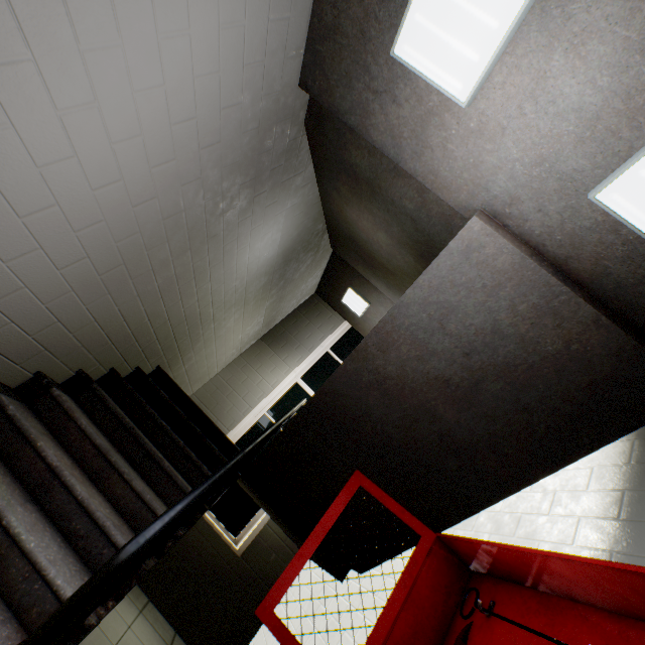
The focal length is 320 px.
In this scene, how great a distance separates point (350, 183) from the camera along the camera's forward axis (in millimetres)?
2859

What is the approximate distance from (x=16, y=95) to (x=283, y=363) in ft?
16.6

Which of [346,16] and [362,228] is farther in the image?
[362,228]

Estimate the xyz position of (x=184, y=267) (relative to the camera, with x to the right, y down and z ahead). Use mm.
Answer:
(-1158, -462, 2715)

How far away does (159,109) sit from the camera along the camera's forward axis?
1620 millimetres

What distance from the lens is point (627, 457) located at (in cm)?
177

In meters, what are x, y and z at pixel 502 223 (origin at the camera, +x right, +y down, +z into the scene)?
(1.07, -0.59, 1.91)

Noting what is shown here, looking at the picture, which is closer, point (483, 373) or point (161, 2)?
point (161, 2)

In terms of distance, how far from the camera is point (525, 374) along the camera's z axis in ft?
6.61

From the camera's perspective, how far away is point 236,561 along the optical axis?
4.45 metres

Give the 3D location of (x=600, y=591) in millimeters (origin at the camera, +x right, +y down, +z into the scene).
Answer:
(1095, 1059, 1271)

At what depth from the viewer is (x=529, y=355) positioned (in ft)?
6.48

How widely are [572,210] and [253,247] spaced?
2663mm

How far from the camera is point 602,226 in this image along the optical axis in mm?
1616

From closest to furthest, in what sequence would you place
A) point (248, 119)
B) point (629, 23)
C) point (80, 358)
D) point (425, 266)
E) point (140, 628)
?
point (629, 23) < point (248, 119) < point (80, 358) < point (425, 266) < point (140, 628)

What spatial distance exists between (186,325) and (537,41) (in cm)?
339

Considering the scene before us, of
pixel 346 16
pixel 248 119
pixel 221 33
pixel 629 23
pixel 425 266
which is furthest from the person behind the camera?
pixel 425 266

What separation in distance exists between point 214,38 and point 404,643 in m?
3.33

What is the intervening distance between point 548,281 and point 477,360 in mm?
619

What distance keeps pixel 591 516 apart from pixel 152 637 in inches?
170

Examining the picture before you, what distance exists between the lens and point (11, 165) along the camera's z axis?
132 centimetres

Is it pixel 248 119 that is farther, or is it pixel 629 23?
pixel 248 119

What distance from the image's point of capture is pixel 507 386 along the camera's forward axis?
6.83 ft
